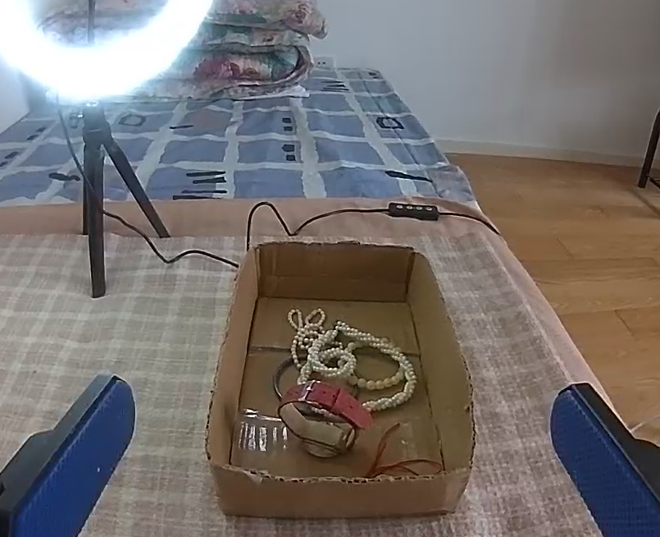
- At what distance from the camera does pixel (504, 178) appear?
- 169.4 centimetres.
- dist pixel (322, 113) to pixel (414, 493)?
- 98.5 centimetres.
- What is the depth value of pixel (431, 456)?
- 35.5 centimetres.
- Which one's further back, pixel (322, 113) or pixel (414, 493)?
- Pixel (322, 113).
